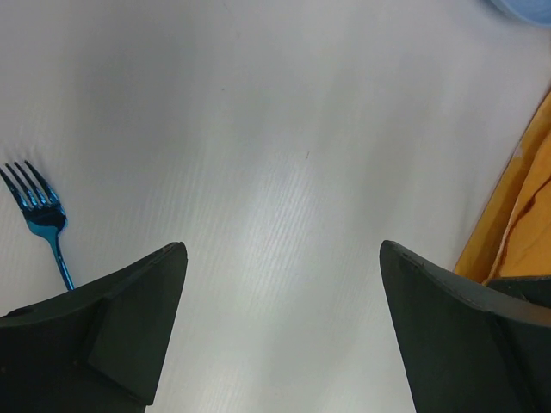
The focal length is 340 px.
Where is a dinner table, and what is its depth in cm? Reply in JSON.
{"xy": [258, 128], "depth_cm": 26.2}
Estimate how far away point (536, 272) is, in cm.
41.7
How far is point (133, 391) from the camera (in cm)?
9.8
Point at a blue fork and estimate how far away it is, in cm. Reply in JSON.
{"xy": [42, 214], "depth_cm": 22.7}
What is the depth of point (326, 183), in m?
0.294
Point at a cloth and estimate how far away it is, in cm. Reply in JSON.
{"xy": [516, 224], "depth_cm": 38.2}
